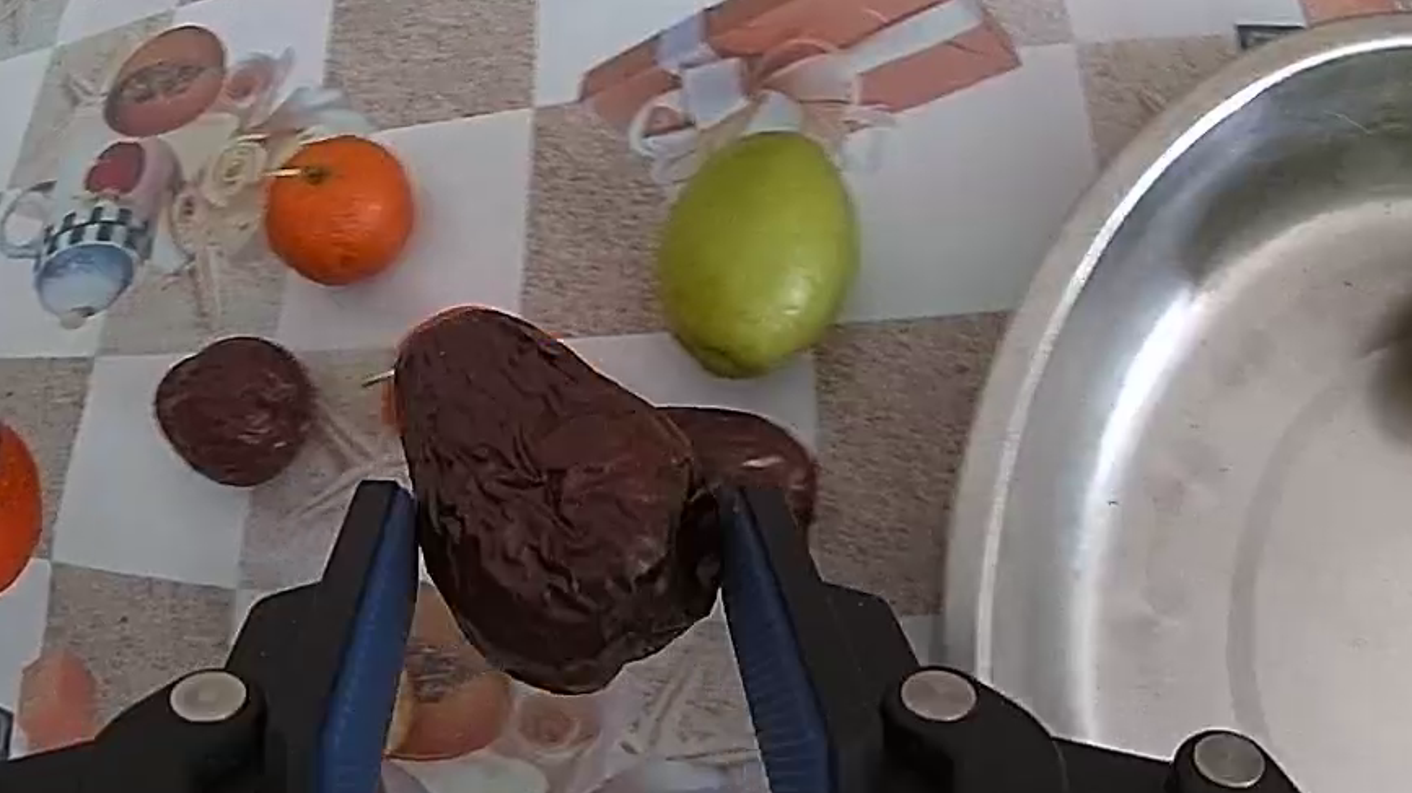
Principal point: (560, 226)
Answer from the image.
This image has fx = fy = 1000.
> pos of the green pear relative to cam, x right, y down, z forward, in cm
(3.6, 0.0, 17.4)
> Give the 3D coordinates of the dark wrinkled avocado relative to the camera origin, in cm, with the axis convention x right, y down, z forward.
(-0.1, 2.7, 10.8)
